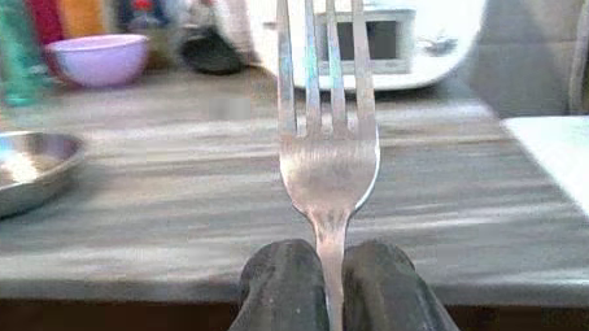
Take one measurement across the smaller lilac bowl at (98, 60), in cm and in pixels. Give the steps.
True size ≈ 12.5 cm
Edges: (59, 65), (147, 56)
Size in the image = √((147 - 59)² + (65 - 56)²) = 88 px
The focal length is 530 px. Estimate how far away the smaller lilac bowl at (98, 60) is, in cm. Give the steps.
Depth = focal length × true size / size in the image = 530 × 12.5 / 88 = 75.3 cm
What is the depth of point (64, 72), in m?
0.782
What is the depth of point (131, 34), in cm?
83.9
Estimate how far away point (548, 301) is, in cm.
27.6
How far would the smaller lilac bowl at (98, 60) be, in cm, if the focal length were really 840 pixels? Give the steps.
Depth = focal length × true size / size in the image = 840 × 12.5 / 88 = 119.3 cm
